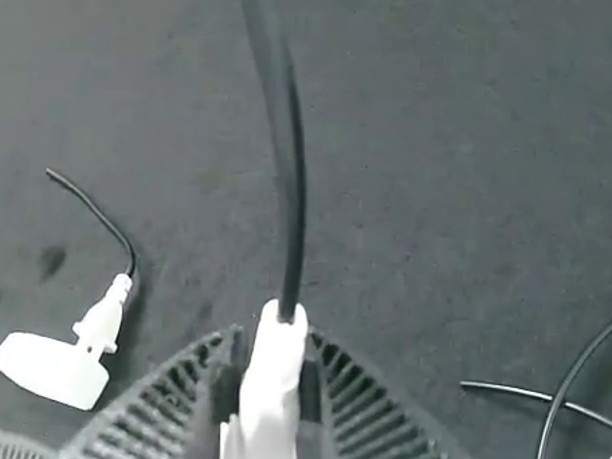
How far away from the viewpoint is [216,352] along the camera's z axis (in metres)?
0.114

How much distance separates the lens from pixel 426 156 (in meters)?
0.334

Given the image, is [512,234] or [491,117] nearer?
[512,234]

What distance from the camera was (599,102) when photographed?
1.083 feet

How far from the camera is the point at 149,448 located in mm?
90

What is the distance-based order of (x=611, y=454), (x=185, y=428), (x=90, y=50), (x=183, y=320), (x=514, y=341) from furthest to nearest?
(x=90, y=50) → (x=183, y=320) → (x=514, y=341) → (x=611, y=454) → (x=185, y=428)

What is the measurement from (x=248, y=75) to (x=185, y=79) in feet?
0.147

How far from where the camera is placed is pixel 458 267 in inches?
11.57

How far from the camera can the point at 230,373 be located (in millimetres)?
113

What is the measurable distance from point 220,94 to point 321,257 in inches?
5.74

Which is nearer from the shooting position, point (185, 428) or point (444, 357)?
point (185, 428)

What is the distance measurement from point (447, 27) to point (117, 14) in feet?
0.838

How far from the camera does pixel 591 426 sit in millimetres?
245

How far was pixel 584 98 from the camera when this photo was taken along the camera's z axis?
0.334 m

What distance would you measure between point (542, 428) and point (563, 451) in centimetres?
1.4

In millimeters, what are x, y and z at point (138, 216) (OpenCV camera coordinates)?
(-98, -7, 356)

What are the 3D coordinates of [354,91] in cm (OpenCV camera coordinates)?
(3.0, -8.4, 37.4)

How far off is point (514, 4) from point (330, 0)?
4.80 inches

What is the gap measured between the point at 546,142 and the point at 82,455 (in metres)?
0.294

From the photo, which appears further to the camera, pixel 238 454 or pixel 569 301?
pixel 569 301

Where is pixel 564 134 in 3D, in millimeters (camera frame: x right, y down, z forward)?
(135, -49, 323)

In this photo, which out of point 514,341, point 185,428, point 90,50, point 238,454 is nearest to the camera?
point 185,428

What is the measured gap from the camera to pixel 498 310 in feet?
0.913
